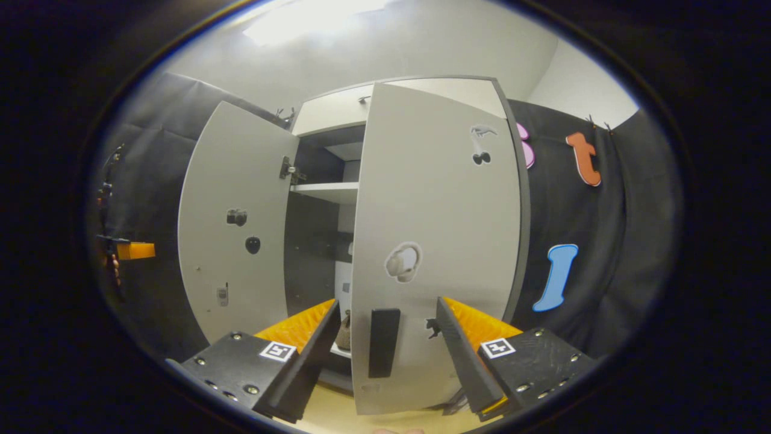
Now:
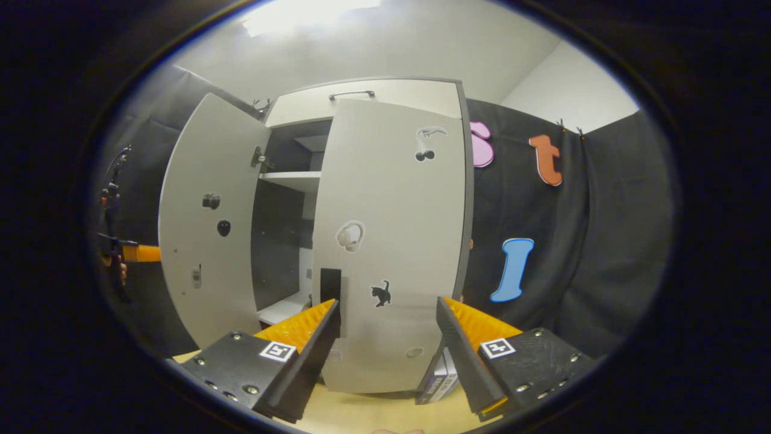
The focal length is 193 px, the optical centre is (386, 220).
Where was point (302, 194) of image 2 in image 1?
[337, 206]
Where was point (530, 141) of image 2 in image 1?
[567, 140]
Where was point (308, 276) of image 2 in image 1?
[345, 290]
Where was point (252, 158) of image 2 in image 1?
[281, 170]
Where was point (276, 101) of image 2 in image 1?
[300, 108]
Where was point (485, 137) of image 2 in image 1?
[524, 138]
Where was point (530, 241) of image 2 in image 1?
[574, 246]
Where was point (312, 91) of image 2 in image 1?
[338, 96]
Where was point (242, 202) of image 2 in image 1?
[272, 217]
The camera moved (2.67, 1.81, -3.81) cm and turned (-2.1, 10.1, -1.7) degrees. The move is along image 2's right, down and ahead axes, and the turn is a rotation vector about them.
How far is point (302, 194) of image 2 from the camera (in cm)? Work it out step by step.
In image 1: (337, 206)
Lens distortion: small
With the camera's turn undone = (337, 206) rotated by (2.1, -10.1, 1.7) degrees = (299, 196)
Parallax in x = 299 - 302 = -3 px, too small to triangulate
Depth ≈ 65.8 cm
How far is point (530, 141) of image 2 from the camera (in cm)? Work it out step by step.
In image 1: (567, 140)
Lens distortion: too large to triangulate
Depth ≈ 56.3 cm
